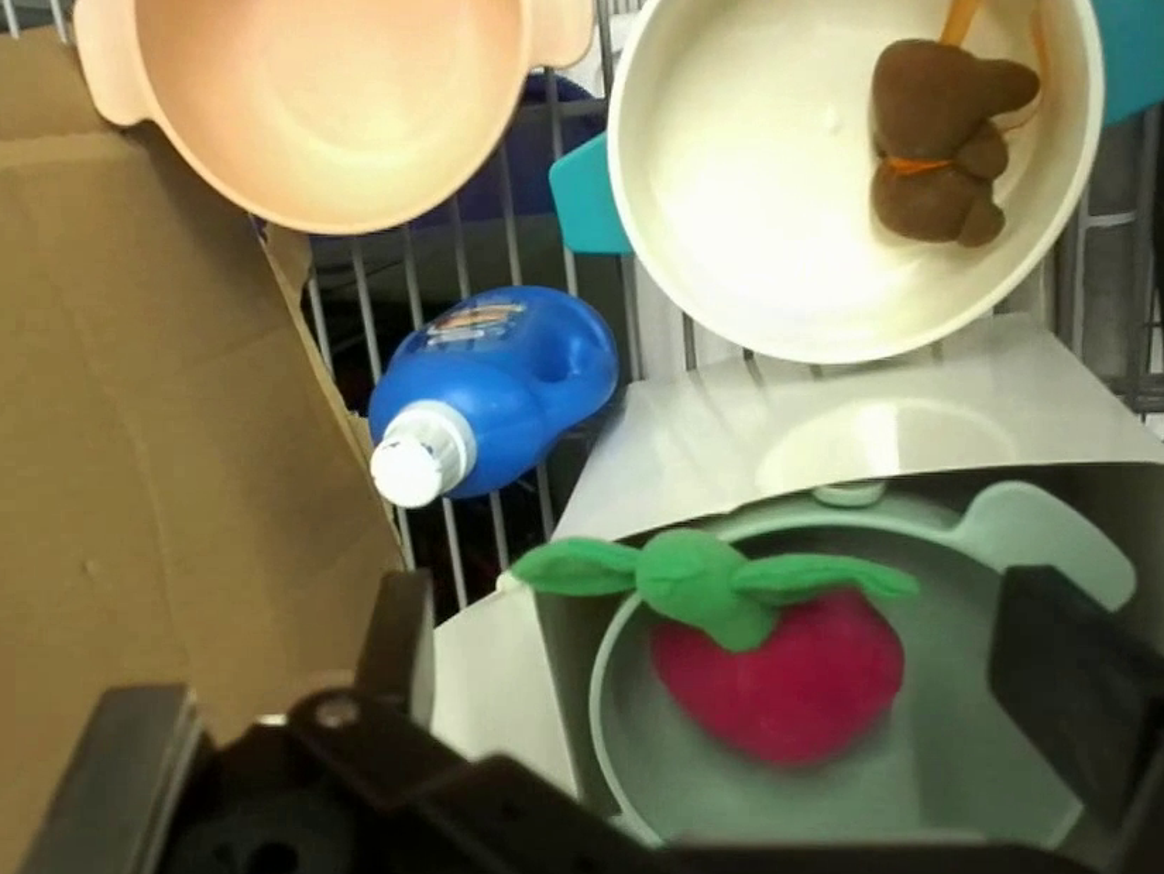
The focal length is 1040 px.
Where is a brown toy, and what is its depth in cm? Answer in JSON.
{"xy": [946, 88], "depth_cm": 29.2}
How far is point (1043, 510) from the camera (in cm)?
22.1
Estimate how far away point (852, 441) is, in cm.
25.7
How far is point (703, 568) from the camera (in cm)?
22.9
